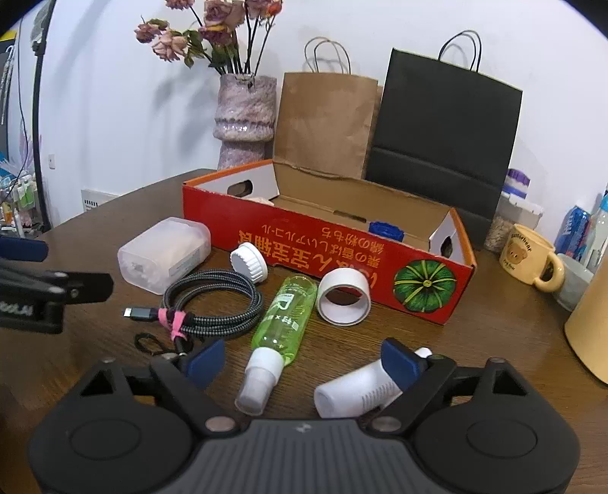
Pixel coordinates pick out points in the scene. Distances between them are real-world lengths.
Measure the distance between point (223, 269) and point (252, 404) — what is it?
148 mm

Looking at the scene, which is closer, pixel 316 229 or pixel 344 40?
pixel 316 229

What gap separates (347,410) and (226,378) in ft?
0.277

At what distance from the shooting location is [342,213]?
0.479m

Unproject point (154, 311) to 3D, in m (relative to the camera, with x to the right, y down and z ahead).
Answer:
(-0.115, 0.028, 0.191)

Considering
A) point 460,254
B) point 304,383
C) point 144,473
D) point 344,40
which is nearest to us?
point 144,473

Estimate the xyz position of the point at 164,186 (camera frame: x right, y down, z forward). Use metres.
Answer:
(-0.295, -0.183, 0.518)

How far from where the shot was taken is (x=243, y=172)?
0.405m

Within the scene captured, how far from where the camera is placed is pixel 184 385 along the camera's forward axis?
2.74 inches

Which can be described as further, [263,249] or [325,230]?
[263,249]

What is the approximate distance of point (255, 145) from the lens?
0.547m

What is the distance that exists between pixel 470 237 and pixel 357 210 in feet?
0.735

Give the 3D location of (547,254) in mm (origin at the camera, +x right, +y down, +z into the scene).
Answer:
(405, -34, 342)

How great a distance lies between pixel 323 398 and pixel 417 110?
469mm

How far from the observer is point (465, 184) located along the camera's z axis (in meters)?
0.425

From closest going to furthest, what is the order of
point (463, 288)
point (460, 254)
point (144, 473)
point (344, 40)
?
point (144, 473)
point (463, 288)
point (460, 254)
point (344, 40)

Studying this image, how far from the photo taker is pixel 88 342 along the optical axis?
173mm

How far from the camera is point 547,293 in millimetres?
360

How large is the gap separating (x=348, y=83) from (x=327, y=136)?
0.396ft

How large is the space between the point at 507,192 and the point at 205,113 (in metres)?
0.730

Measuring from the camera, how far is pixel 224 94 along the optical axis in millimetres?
472

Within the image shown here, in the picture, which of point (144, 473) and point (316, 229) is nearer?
point (144, 473)

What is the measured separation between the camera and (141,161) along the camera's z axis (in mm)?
765
